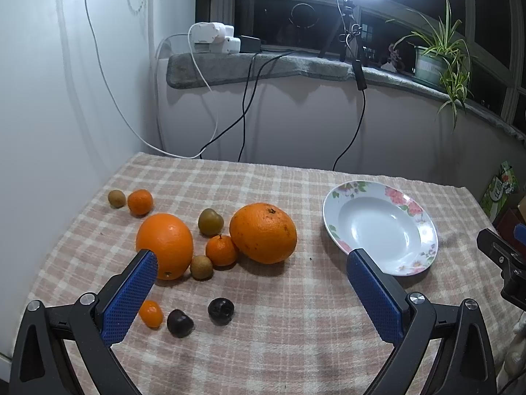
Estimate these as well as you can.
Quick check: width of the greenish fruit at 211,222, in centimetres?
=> 3.2 centimetres
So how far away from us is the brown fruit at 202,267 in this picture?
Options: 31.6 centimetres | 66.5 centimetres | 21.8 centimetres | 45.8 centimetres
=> 21.8 centimetres
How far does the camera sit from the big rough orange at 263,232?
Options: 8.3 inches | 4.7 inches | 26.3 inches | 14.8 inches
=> 8.3 inches
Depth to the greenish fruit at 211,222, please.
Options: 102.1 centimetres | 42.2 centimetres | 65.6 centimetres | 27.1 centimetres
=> 27.1 centimetres
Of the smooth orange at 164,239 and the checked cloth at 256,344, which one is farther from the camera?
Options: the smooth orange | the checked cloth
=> the smooth orange
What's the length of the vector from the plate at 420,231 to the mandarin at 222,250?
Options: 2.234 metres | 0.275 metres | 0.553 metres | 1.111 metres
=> 0.275 metres
